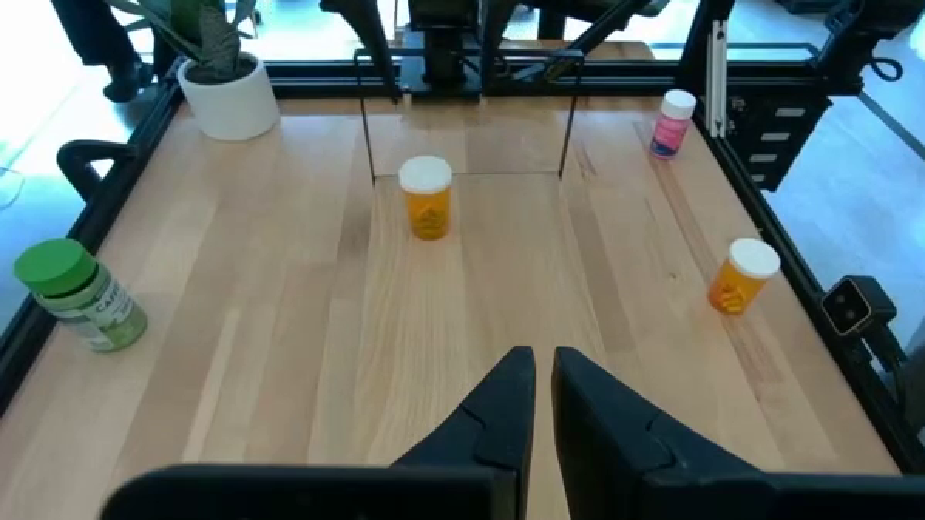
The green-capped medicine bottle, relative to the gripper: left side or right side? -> From what I can see, left.
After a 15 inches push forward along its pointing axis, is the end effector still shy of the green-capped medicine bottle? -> No
